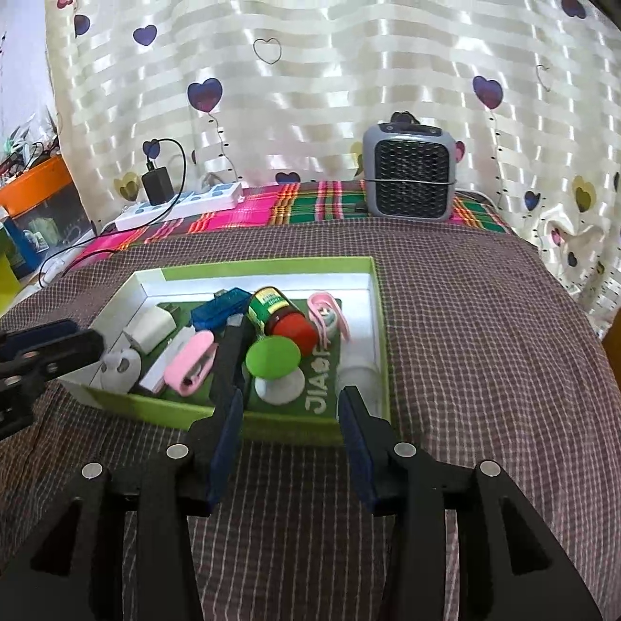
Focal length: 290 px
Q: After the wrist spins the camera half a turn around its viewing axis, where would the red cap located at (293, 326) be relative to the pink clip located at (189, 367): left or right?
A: left
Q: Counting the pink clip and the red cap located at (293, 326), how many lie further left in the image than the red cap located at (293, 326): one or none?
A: one
